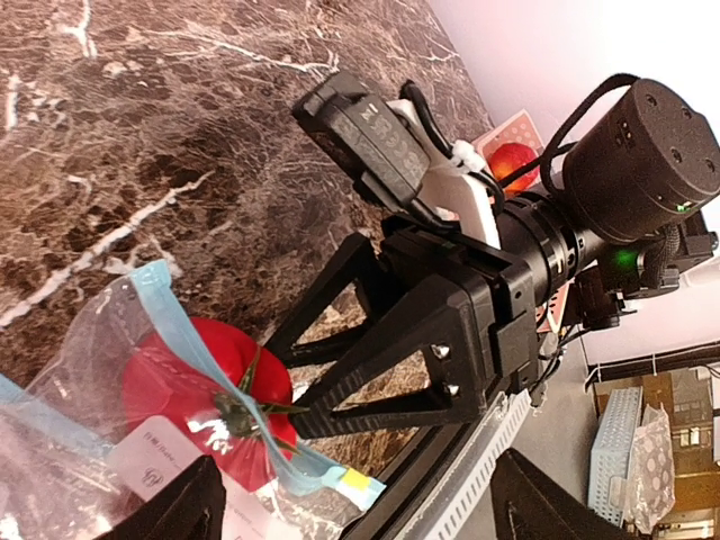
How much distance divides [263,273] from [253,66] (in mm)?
169

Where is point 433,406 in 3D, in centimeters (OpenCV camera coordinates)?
(3.4, 5.5, 14.9)

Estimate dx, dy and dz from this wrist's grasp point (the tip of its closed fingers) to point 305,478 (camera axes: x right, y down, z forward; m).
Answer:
(-0.020, 0.029, 0.046)

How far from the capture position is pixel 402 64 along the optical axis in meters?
0.444

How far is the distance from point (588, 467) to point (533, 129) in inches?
25.99

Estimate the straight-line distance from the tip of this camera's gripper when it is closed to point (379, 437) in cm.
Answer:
19.3

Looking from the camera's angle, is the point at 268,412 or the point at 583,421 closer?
the point at 268,412

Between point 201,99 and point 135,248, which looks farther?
point 201,99

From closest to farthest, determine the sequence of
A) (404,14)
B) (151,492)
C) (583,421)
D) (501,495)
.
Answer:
(501,495), (151,492), (404,14), (583,421)

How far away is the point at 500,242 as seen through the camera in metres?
0.164

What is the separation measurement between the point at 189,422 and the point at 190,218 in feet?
0.415

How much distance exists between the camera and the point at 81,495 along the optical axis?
13.2cm

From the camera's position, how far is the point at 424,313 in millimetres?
131

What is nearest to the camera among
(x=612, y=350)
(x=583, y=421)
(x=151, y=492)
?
(x=151, y=492)

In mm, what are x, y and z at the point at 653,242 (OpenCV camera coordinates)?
(167, -16, 168)

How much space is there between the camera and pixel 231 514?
0.396ft

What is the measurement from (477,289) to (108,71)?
0.244 metres

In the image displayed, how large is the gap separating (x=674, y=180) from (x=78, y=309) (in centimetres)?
26.3

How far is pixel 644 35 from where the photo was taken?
0.449 m

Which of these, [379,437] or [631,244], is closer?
[631,244]

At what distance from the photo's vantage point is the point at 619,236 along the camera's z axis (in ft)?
0.477

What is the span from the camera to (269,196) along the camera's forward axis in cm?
25.6

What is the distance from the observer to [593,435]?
0.668 meters

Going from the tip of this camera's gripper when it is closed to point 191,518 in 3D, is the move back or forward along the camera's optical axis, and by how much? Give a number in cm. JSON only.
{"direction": "back", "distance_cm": 2.1}

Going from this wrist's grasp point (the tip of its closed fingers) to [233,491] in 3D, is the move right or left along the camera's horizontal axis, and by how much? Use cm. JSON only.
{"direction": "left", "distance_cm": 4.6}

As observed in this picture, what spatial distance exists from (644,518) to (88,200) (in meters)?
0.901

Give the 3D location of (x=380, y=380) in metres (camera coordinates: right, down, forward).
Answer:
(0.023, 0.083, 0.285)
